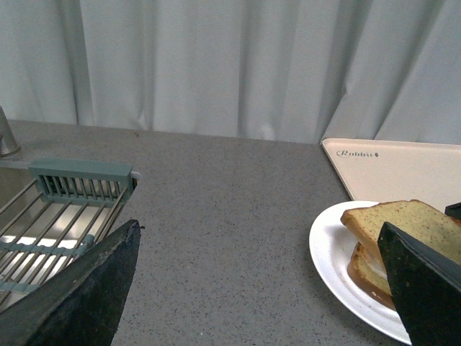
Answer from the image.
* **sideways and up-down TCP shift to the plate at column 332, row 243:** Right: 13 cm, down: 21 cm
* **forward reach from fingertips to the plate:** 22 cm
